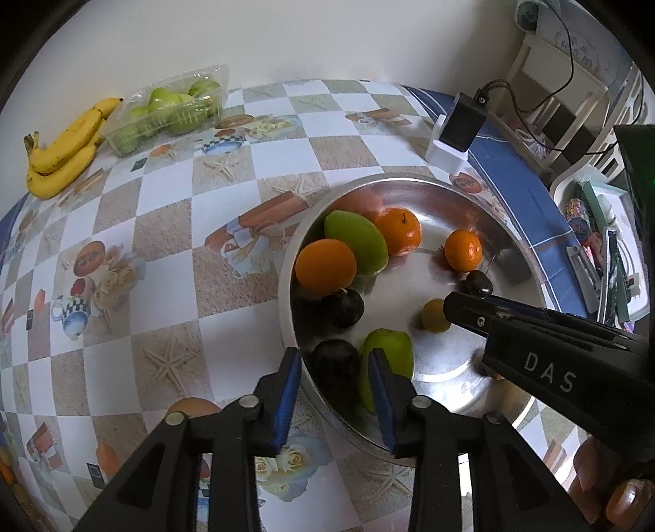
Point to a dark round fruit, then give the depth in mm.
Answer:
[334,364], 149 mm

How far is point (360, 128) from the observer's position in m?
0.277

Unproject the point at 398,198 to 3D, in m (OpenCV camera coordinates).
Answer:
(0.060, -0.081, 0.212)

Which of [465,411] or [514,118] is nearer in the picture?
[465,411]

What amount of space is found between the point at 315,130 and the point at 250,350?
0.258m

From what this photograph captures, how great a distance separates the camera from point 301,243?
16.5cm

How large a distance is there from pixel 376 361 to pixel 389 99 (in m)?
0.413

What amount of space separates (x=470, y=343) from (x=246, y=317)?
182mm

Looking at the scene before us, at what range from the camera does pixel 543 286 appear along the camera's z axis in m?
0.224

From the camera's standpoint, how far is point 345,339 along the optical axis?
0.576 ft

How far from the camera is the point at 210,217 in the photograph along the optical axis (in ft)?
0.659

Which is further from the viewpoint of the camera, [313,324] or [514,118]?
[514,118]

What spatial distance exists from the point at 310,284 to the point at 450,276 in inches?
5.32

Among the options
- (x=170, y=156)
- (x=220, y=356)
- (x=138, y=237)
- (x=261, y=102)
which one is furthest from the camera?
(x=261, y=102)

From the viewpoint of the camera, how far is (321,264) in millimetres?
145

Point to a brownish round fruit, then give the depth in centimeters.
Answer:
(193, 407), 14.3 centimeters

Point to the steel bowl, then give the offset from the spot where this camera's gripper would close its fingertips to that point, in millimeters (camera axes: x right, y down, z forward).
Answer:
(285, 295), offset (-28, -30, 19)

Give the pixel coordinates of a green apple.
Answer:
(389, 348)

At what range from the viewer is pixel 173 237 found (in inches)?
7.44

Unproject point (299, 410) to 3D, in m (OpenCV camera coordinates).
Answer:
(-0.022, 0.082, 0.155)

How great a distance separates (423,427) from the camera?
0.067 meters
